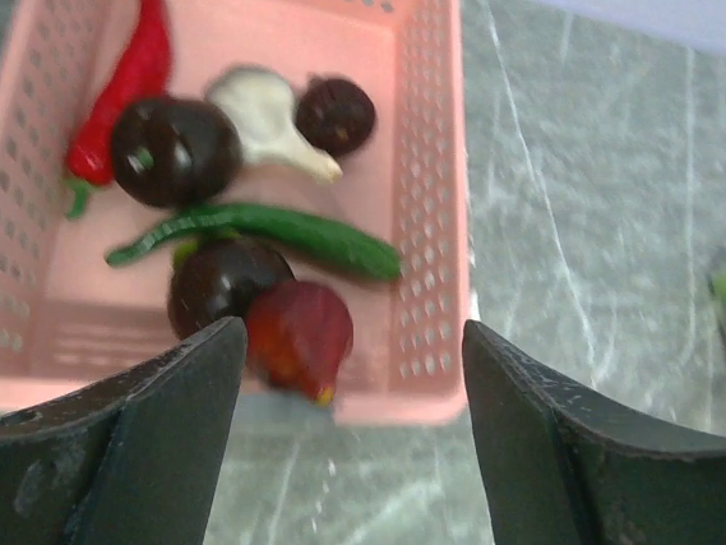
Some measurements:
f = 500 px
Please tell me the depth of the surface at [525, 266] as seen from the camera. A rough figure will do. 0.36 meters
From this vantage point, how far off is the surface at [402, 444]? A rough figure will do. 0.30 meters
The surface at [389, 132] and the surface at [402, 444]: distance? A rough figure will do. 0.21 meters
